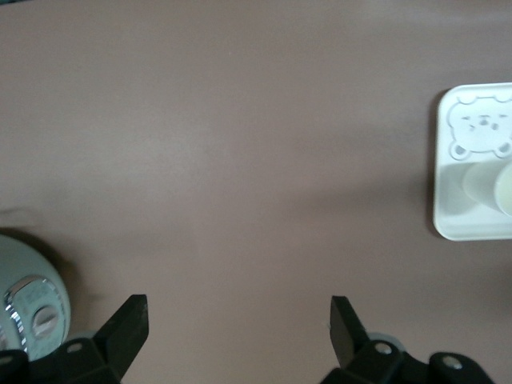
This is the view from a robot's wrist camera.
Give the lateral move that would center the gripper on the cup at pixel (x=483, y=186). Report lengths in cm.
29.9 centimetres to the right

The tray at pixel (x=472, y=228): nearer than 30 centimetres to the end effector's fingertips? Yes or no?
no

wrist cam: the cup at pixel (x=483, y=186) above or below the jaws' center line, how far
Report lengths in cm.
5.4 centimetres up

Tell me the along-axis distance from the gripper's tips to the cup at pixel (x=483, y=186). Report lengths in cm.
23.7 centimetres

